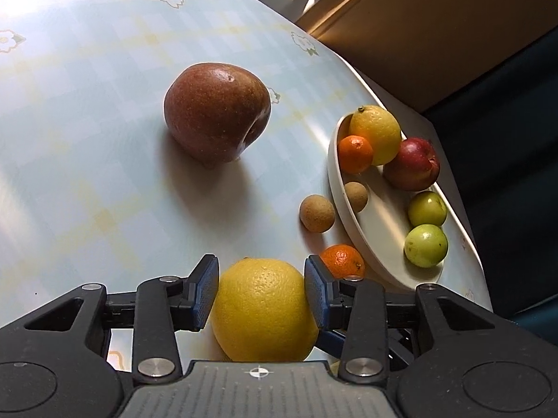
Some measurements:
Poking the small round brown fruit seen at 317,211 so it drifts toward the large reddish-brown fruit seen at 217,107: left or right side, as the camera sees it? right
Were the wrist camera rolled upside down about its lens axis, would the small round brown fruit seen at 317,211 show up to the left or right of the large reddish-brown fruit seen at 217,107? left
